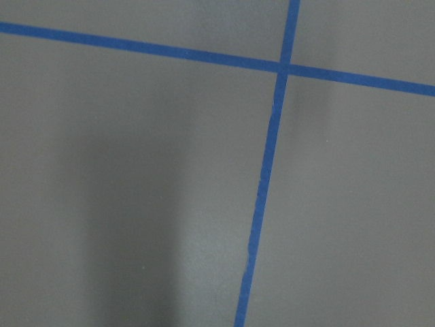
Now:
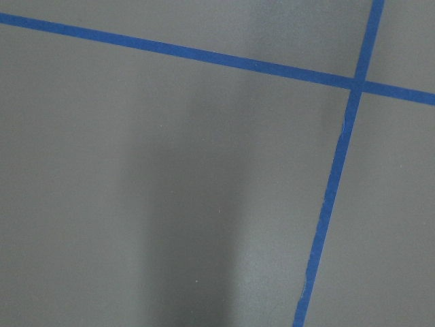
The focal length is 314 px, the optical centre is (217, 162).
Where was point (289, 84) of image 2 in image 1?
[220, 70]
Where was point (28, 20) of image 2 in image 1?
out of view
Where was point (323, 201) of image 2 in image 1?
[259, 179]
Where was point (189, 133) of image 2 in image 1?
[127, 123]
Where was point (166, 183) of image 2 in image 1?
[108, 174]
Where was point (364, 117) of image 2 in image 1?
[291, 98]
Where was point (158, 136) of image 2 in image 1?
[95, 127]
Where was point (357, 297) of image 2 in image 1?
[296, 266]
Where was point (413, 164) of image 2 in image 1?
[337, 140]
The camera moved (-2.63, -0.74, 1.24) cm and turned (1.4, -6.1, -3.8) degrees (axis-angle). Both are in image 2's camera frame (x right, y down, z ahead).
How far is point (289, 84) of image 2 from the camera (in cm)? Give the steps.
Same point in image 1: (220, 70)
Lens distortion: small
Without the rotation = (220, 70) rotated by (-1.4, 6.1, 3.8) degrees = (259, 79)
Disparity in x = 259 - 289 = -30 px
Pixels from centre = 259 - 217 = 42 px
Depth = (focal length × move right - pixels from centre × move ahead) / disparity = (314 × (-2.63) - 42 × 1.24) / (-30) = (-825.82 - 52.08) / (-30) = -877.9 / (-30) = 29.3 cm
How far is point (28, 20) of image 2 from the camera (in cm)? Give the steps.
Same point in image 1: out of view, so can't triangulate
Estimated depth ≈ 31.6 cm
